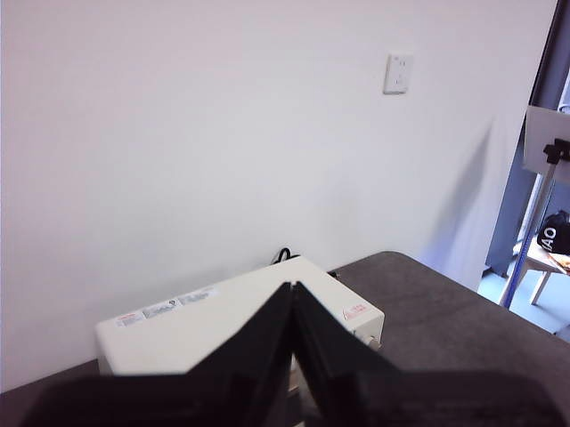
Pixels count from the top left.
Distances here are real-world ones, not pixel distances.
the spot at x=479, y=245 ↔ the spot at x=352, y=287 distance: 34.6 inches.
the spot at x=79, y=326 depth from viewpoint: 29.1 inches.
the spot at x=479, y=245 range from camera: 65.8 inches.
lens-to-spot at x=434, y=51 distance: 41.8 inches.
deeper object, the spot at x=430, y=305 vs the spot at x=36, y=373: The spot at x=430, y=305.
